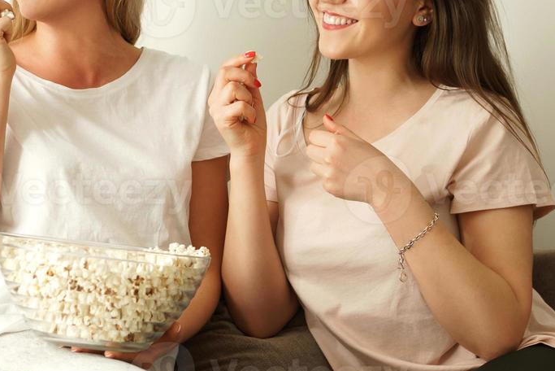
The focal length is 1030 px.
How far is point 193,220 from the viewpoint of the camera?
1.66 m

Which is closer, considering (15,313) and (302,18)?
(15,313)

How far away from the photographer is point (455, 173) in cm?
162

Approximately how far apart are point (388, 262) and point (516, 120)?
31 centimetres

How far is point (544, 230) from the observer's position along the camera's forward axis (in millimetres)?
2080

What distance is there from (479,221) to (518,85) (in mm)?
541

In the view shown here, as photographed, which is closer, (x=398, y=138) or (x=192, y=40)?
(x=398, y=138)

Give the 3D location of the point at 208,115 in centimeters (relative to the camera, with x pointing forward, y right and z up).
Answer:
(167, -11, 11)

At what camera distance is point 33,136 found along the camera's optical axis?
59.1 inches

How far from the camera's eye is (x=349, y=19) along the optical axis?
1.65 m

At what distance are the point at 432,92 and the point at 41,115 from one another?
2.09 ft

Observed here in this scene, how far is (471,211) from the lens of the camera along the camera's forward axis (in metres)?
1.62

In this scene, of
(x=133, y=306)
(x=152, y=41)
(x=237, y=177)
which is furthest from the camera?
(x=152, y=41)

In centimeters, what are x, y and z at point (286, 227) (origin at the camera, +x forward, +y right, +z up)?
(170, 1, -7)

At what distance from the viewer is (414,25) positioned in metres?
1.71

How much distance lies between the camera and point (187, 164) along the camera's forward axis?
1611mm

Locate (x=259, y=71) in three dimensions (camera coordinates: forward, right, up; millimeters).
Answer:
(2036, -36, 225)

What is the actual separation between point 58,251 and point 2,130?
0.84ft

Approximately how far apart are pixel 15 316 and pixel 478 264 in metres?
0.67

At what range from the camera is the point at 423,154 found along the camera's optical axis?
5.34ft

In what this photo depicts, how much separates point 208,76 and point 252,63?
164 mm

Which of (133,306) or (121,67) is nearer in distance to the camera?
(133,306)

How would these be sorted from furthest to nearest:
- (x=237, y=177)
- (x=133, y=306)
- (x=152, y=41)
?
(x=152, y=41) → (x=237, y=177) → (x=133, y=306)
